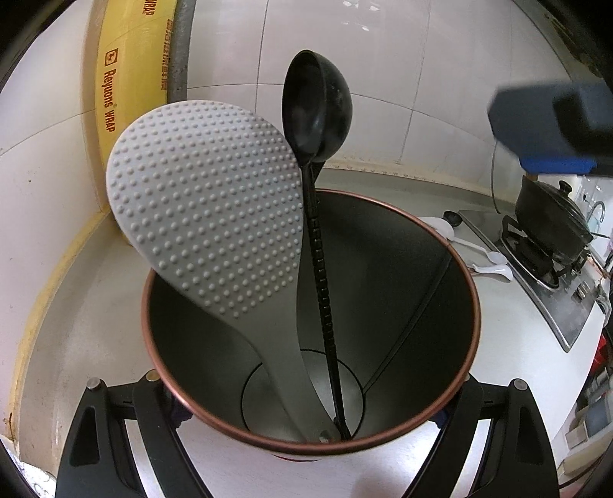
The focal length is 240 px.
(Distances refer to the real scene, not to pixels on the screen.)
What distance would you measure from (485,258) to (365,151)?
0.326 m

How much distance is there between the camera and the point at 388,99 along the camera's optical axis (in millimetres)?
377

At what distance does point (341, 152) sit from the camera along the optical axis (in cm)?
44.8

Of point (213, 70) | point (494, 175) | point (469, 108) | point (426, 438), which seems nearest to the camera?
point (426, 438)

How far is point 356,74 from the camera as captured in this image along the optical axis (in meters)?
0.338

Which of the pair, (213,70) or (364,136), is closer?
(213,70)

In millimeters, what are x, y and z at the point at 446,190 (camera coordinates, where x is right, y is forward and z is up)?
(373, 522, 189)

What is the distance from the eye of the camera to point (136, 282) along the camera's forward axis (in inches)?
8.43

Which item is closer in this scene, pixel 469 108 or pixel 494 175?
pixel 469 108

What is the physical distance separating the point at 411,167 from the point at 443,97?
7.95 inches

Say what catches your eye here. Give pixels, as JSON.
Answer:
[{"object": "holder", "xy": [466, 307]}]

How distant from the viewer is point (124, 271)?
0.220 metres

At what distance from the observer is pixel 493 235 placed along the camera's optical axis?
396mm

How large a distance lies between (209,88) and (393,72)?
0.356m

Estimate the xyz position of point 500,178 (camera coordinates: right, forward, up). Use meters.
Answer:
(0.634, 0.536, 0.271)

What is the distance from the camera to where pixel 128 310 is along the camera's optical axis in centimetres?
18.7

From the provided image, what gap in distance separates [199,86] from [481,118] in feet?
2.185

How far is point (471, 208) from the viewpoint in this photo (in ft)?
1.654
